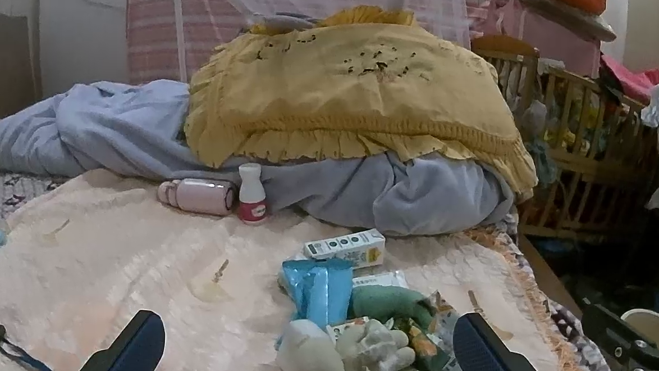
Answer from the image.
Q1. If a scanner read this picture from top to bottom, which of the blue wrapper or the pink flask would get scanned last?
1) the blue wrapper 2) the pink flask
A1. 1

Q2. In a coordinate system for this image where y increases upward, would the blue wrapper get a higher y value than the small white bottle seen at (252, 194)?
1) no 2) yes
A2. 1

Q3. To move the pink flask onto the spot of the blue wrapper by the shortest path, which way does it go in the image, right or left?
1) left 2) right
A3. 2

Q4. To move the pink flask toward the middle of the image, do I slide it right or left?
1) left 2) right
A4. 2

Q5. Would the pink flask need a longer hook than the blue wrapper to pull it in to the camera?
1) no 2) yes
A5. 2

